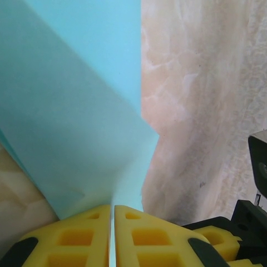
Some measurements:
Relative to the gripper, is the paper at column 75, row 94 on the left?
Yes.
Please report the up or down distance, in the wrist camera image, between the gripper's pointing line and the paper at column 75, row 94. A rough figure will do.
Relative to where the jaws point in the wrist view, the paper at column 75, row 94 is 2 inches up.
